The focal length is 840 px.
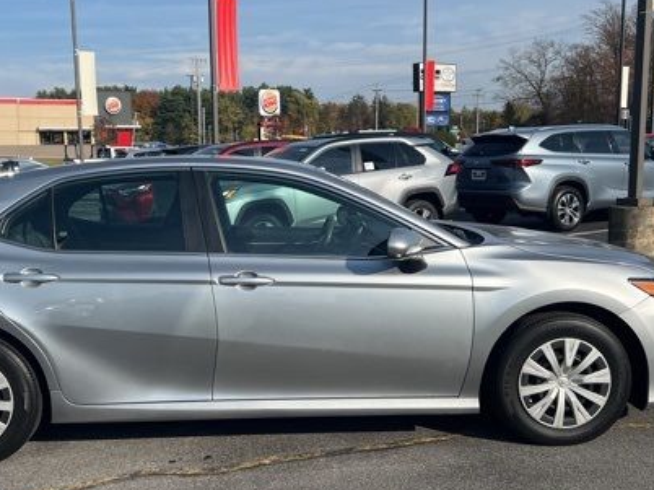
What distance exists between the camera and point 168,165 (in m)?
4.50

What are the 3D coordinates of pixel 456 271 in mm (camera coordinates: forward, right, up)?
(4441, 665, -135)

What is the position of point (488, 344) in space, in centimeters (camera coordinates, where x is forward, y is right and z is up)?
(445, 83, -51)

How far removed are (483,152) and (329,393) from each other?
10395 millimetres

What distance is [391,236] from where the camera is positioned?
428cm

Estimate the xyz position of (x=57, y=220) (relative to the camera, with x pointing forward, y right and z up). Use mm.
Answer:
(4355, -1419, 129)

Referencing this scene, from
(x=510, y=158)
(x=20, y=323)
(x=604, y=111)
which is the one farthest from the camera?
(x=604, y=111)

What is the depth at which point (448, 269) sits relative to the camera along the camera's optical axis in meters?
4.44

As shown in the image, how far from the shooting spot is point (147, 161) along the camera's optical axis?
4.59 m

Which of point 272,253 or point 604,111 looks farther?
point 604,111

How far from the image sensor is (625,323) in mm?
4572

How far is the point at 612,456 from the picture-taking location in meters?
4.48

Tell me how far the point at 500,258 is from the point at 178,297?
1.70 meters

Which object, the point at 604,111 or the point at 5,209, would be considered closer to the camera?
the point at 5,209

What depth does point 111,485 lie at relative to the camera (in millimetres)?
4044

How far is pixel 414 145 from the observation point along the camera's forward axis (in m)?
12.9

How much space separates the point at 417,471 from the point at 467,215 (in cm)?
1222

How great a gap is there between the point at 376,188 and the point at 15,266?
8.48 metres

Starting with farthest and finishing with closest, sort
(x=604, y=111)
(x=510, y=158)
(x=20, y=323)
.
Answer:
(x=604, y=111)
(x=510, y=158)
(x=20, y=323)

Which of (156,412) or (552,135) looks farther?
(552,135)

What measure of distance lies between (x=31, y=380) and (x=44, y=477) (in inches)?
19.3

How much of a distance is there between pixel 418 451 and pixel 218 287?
4.54ft

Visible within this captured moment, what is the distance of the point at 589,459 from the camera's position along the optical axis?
4424 millimetres
